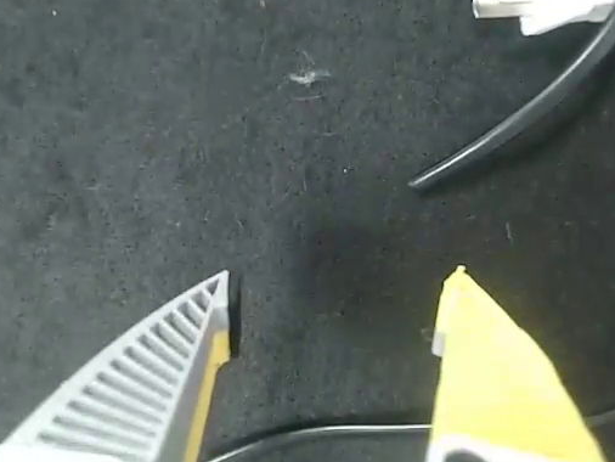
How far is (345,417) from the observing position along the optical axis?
157 millimetres

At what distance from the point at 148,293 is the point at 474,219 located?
0.091m

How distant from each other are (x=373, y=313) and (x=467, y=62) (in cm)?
7.0

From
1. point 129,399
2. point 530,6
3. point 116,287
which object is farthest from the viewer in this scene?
point 116,287

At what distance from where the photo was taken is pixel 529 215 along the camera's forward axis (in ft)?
0.495

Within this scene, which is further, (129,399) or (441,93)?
(441,93)

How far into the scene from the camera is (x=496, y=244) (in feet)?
0.497

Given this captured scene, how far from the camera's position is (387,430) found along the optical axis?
0.517ft

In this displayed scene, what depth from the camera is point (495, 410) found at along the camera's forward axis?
0.291 ft

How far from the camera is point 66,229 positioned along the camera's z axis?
0.150 meters

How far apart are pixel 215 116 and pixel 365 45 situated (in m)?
0.044

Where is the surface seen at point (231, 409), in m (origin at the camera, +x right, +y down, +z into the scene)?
(-0.021, 0.050, 0.157)

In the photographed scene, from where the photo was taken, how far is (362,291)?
0.502 ft

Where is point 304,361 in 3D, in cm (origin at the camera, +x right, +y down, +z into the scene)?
(-0.1, 3.6, 15.5)

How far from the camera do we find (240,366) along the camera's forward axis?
0.509 feet

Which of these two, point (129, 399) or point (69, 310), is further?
point (69, 310)

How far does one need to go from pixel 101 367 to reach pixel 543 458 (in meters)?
0.069

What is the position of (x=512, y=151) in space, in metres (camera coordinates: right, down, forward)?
(0.053, -0.021, 0.149)

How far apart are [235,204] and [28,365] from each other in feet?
0.248

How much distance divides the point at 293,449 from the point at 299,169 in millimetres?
78

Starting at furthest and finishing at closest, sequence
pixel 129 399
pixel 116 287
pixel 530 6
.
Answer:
pixel 116 287, pixel 530 6, pixel 129 399

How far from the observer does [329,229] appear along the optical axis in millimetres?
151

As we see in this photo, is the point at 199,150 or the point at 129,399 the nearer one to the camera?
the point at 129,399
